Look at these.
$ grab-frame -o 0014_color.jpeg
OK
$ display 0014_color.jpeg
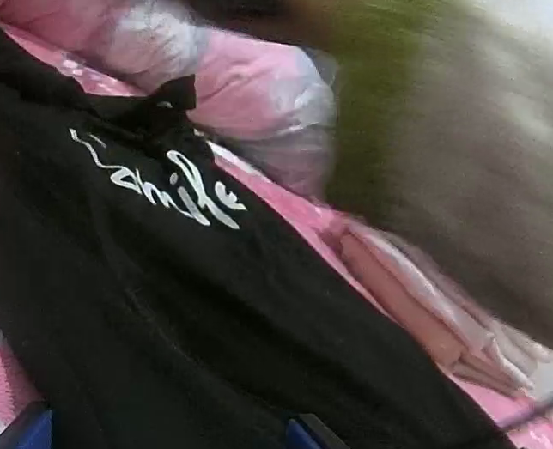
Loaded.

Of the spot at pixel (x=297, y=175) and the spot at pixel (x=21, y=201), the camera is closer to the spot at pixel (x=21, y=201).
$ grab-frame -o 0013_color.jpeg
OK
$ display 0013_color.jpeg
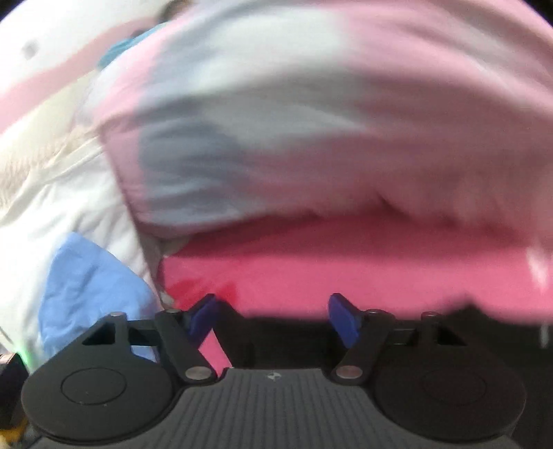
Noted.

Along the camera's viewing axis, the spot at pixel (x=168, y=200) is 29.3 cm out.
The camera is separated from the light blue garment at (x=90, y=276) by 23.1 cm.
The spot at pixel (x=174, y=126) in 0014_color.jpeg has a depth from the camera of 54.9 cm.
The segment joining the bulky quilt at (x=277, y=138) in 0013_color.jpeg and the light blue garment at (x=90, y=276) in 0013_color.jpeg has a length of 23.9 cm.
